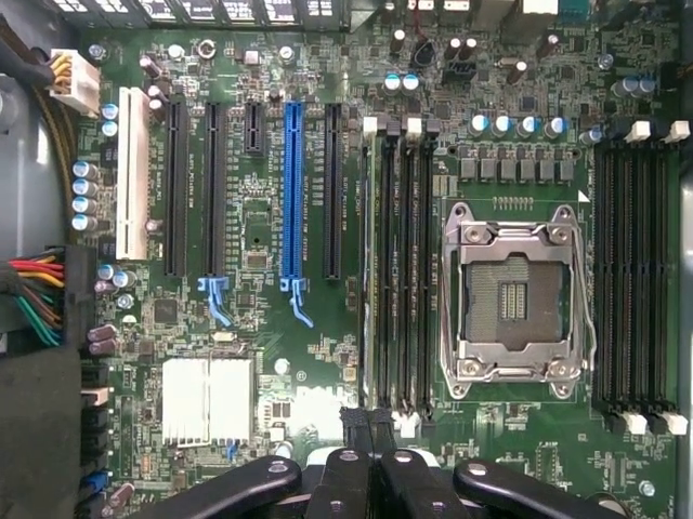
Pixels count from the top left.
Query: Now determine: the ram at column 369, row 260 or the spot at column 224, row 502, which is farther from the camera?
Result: the ram at column 369, row 260
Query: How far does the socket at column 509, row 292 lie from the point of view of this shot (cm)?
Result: roughly 22.3cm
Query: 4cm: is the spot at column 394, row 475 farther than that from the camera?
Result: yep
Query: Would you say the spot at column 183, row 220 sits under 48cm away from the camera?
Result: yep
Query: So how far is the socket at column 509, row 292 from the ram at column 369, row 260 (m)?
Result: roughly 0.078m
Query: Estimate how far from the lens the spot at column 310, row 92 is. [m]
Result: roughly 0.226m
